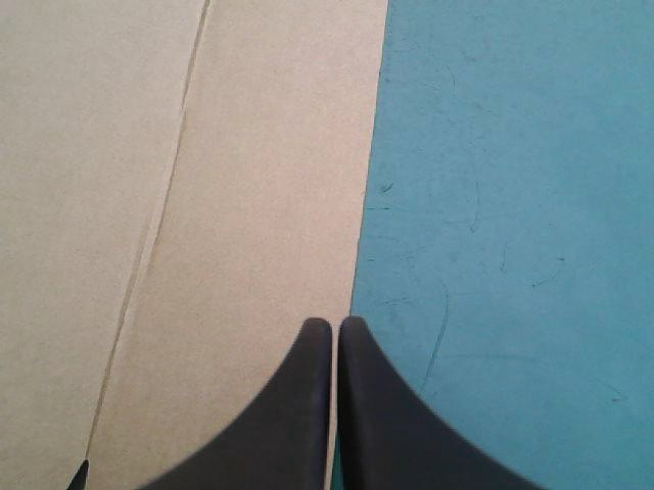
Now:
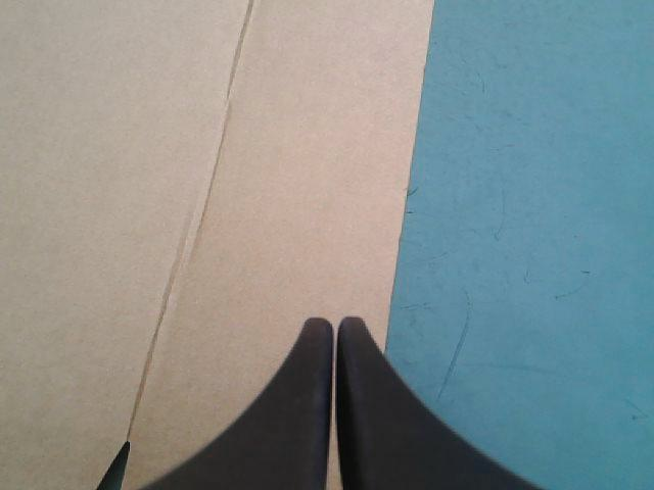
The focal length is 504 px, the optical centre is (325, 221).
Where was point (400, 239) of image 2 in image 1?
[359, 243]
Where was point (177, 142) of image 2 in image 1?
[132, 154]
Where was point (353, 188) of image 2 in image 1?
[310, 194]
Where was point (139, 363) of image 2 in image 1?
[97, 381]
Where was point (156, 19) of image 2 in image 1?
[108, 31]
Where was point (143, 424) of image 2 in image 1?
[102, 442]
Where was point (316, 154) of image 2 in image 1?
[273, 161]
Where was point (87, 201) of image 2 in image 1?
[41, 218]
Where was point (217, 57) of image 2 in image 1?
[170, 67]
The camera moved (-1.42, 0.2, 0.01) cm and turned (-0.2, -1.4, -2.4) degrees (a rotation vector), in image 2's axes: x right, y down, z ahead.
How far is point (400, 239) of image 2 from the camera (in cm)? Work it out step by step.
In image 1: (359, 243)
Lens distortion: small
Corrected for the turn = (359, 243) rotated by (0.2, 1.4, 2.4) degrees = (370, 243)
Parallax in x = 370 - 400 = -30 px
Pixels from centre = 370 - 325 = 45 px
Depth = (focal length * move right - pixels from centre * move ahead) / parallax = (504 * (-1.42) - 45 * 0.01) / (-30) = (-715.68 - 0.45) / (-30) = -716.13 / (-30) = 23.9 cm
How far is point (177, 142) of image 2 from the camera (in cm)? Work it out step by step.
In image 1: (132, 154)
Lens distortion: small
Corrected for the turn = (132, 154) rotated by (0.2, 1.4, 2.4) degrees = (149, 145)
Parallax in x = 149 - 177 = -28 px
Pixels from centre = 149 - 325 = -176 px
Depth = (focal length * move right - pixels from centre * move ahead) / parallax = (504 * (-1.42) - (-176) * 0.01) / (-28) = (-715.68 - (-1.76)) / (-28) = -713.92 / (-28) = 25.5 cm
